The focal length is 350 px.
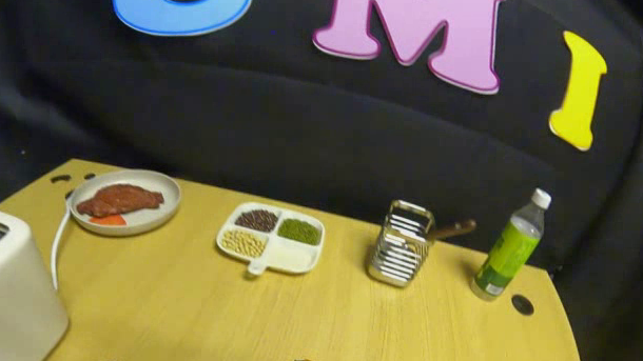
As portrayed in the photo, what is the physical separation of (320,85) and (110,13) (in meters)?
0.47

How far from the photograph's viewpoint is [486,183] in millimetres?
713

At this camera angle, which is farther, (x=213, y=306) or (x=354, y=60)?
(x=354, y=60)

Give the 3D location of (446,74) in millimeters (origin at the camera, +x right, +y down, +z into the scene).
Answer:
(255, -238, 614)

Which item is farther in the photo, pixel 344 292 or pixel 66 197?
pixel 66 197

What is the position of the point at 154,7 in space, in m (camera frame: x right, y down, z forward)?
(-0.286, -0.414, 0.553)

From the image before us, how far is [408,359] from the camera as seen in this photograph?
1.245 feet

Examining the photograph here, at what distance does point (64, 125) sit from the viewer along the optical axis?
2.245 feet

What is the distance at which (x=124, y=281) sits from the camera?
39.3 centimetres

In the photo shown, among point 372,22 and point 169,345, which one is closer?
point 169,345

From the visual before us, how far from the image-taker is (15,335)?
0.602 ft

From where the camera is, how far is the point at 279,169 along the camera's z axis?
71.4 centimetres

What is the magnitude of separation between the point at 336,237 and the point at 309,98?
11.78 inches

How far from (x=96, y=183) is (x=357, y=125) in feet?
1.75

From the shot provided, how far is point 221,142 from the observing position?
69.3 centimetres

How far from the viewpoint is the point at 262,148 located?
2.286 feet

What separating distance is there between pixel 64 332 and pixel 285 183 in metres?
0.53
